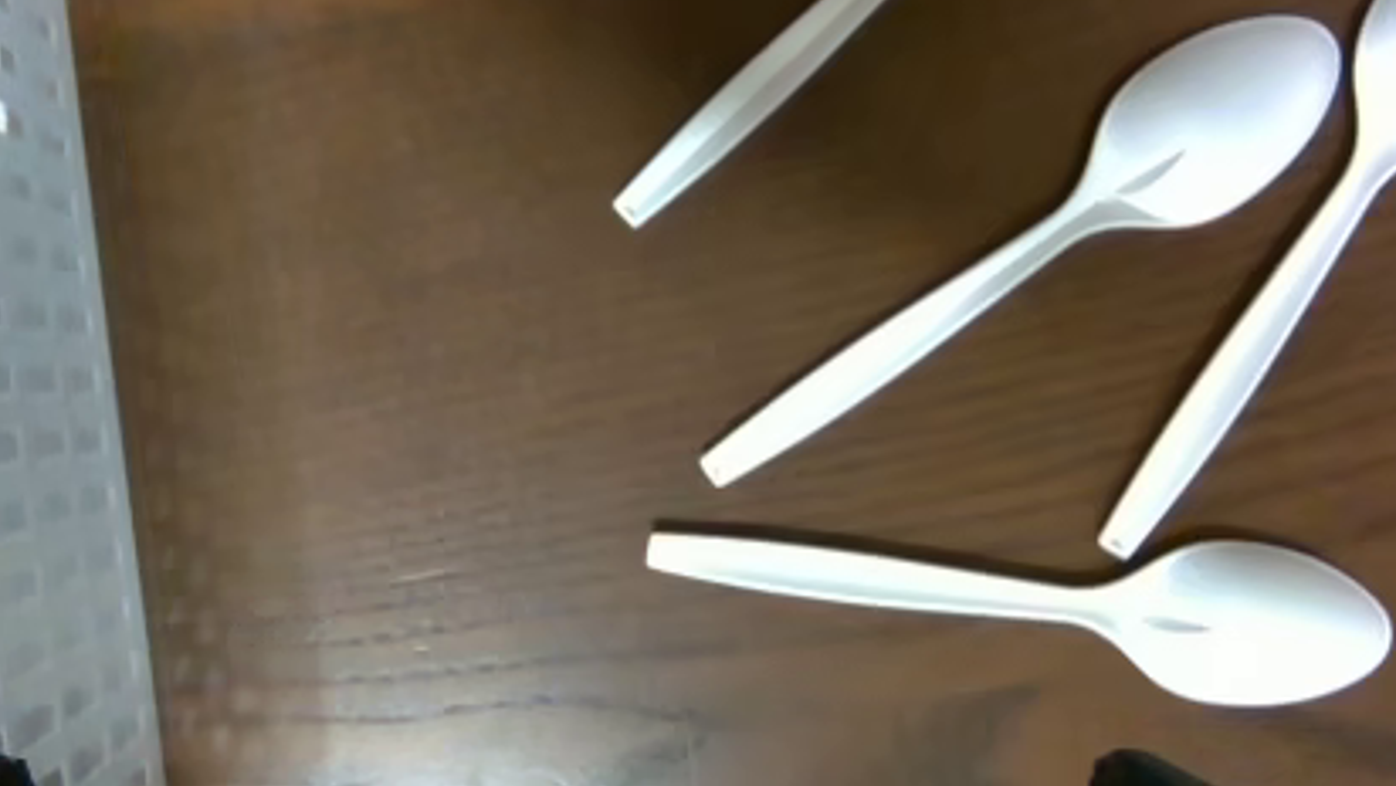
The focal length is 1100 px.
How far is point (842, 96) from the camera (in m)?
0.25
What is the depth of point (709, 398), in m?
0.26
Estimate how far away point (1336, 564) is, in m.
0.25
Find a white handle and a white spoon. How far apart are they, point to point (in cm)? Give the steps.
White handle: at (1235, 374), depth: about 24.4 cm
White spoon: at (1248, 628), depth: about 24.6 cm
Gap across the image: about 5.7 cm
Depth gap = 24.6 - 24.4 = 0.2 cm
Straight-line distance = sqrt(gap across the image^2 + depth gap^2) = sqrt(5.7^2 + 0.2^2) = 5.7 cm
